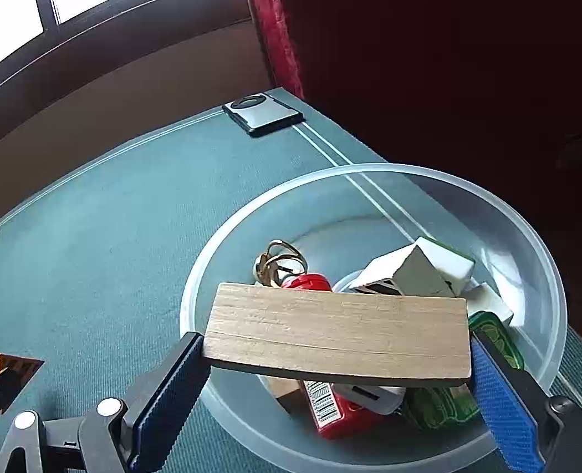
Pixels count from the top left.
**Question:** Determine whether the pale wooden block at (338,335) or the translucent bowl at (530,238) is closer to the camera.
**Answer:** the pale wooden block

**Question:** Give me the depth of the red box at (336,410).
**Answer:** 13.9 centimetres

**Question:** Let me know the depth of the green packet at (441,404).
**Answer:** 13.2 centimetres

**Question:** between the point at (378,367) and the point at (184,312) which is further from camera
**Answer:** the point at (184,312)

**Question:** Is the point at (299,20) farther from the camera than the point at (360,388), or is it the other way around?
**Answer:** the point at (299,20)

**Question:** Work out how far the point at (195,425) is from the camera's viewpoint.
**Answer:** 17.2 centimetres

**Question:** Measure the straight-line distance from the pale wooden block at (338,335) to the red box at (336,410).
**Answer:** 5.7 centimetres

